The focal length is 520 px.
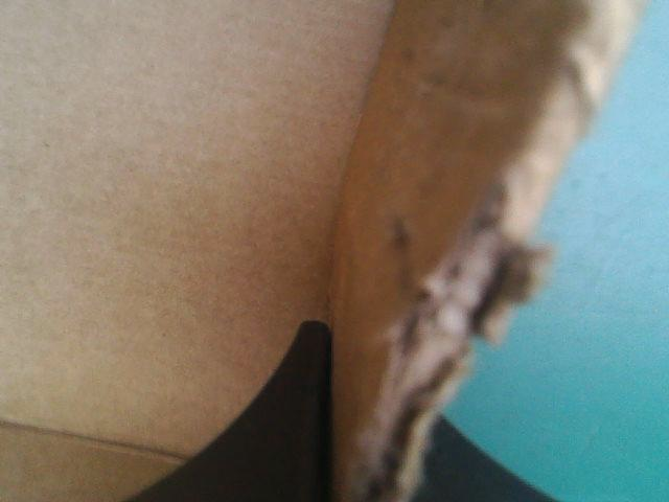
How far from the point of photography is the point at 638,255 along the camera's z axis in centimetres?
14.7

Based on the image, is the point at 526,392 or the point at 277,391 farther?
the point at 526,392

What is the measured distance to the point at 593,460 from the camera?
0.542 feet

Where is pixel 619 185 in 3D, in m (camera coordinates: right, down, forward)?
(0.078, -0.011, 0.143)

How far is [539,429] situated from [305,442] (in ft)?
0.387

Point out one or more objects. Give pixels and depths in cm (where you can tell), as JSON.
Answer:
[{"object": "box", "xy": [167, 209]}, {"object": "teal-green cover", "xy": [596, 345], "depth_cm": 15.5}]

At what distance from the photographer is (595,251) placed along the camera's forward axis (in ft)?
0.485

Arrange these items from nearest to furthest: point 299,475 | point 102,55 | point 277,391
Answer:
point 299,475
point 277,391
point 102,55

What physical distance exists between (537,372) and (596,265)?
3.7cm

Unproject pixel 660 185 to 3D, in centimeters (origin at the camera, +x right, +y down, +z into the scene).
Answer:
(8.9, -1.1, 14.2)

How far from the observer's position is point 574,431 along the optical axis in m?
0.163

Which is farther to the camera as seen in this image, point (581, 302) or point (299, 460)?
point (581, 302)

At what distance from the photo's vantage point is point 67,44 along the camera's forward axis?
0.133m

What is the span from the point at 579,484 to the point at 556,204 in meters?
0.094

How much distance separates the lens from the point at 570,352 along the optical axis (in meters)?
0.156

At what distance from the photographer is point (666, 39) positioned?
0.435 ft

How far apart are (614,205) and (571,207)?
0.45 inches

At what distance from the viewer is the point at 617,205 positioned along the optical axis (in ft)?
0.473
